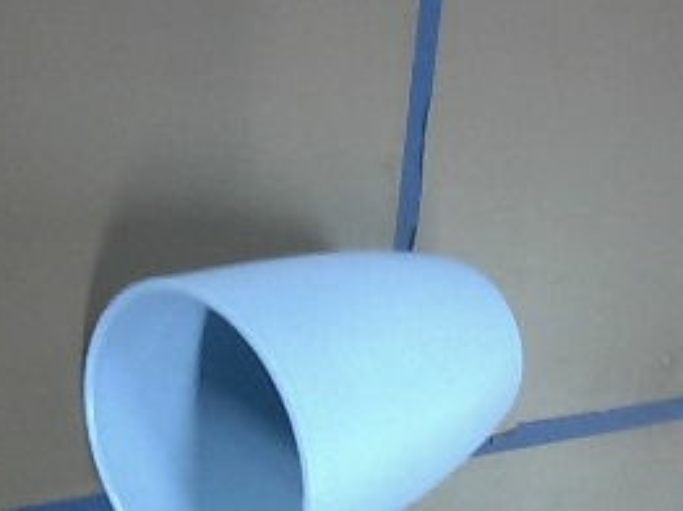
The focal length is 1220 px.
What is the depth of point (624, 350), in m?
0.480
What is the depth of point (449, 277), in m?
0.319
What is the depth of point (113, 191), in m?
0.304
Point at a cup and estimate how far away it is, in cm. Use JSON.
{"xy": [311, 436], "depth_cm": 26.0}
